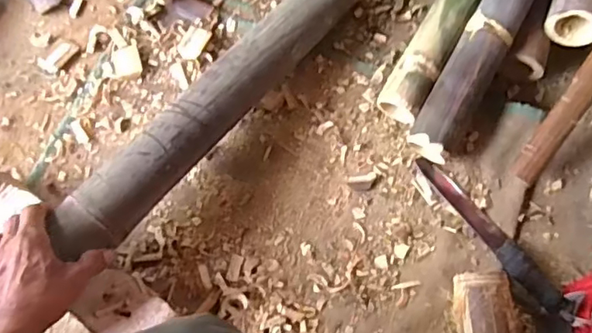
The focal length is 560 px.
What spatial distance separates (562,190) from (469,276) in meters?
0.199

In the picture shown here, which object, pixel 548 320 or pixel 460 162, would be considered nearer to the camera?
pixel 548 320

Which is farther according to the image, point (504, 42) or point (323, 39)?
point (323, 39)

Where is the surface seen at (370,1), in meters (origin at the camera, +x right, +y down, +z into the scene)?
(0.117, -0.258, 0.862)

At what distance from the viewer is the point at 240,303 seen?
702 millimetres

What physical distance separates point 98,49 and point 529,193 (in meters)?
0.639

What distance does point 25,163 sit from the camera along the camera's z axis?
76.1 centimetres

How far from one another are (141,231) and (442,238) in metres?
0.388

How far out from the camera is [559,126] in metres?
0.720

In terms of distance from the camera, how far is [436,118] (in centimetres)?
71.1

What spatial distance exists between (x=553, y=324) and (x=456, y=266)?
0.133 metres

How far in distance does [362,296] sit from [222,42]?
41.1 cm

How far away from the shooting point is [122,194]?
0.639 meters

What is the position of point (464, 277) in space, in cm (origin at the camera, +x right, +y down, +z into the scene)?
(20.3, 13.3, 67.6)

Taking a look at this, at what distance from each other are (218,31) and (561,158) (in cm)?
52.0

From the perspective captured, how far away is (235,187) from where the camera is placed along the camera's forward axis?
75.9 cm

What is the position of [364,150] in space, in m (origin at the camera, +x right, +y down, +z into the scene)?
(0.095, -0.022, 0.772)

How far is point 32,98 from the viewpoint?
2.606 ft

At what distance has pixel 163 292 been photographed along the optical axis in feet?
2.322

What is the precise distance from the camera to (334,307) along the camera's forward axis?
70.6 cm
